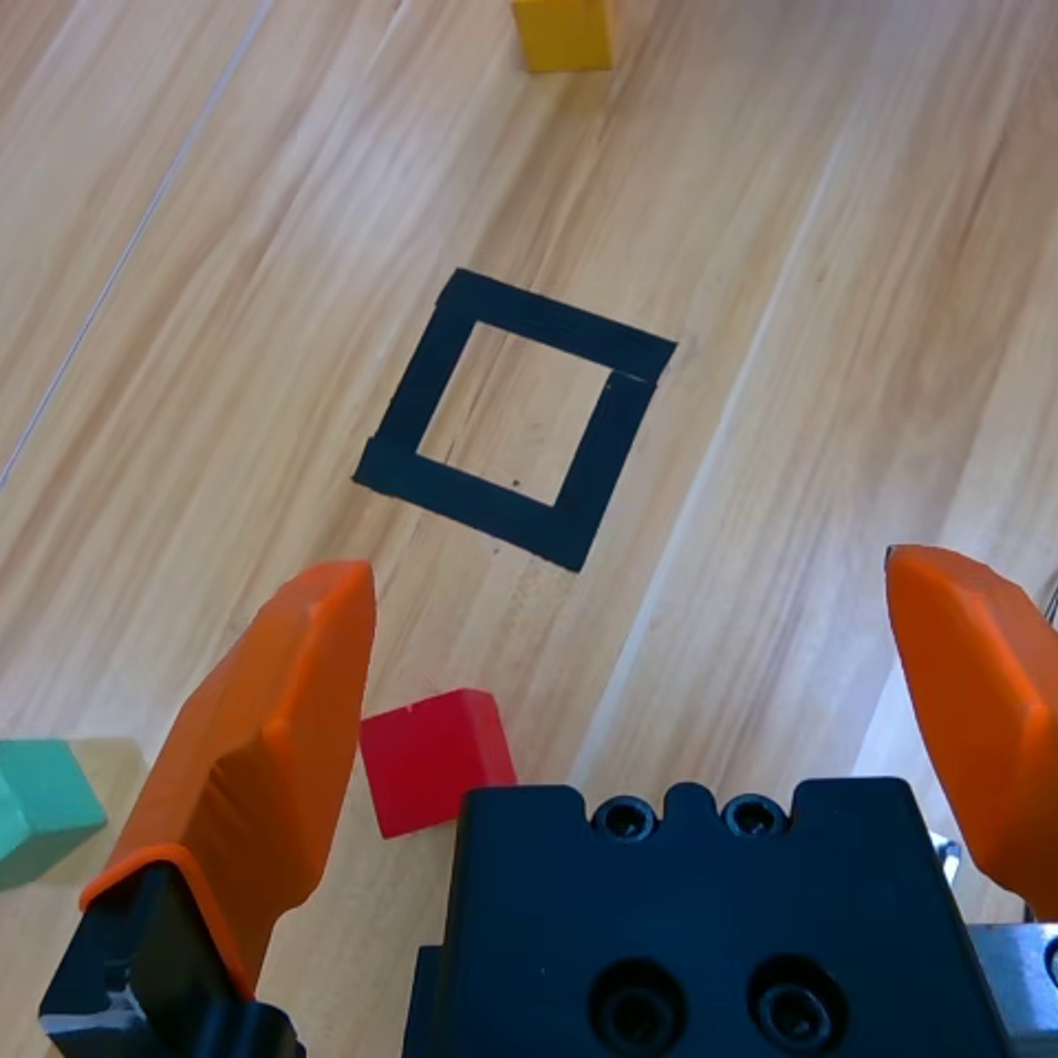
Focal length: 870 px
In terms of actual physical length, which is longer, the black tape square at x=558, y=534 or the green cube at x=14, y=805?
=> The black tape square.
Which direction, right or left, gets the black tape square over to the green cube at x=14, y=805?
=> Left.
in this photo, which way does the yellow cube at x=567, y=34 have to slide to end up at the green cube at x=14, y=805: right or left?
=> Left.
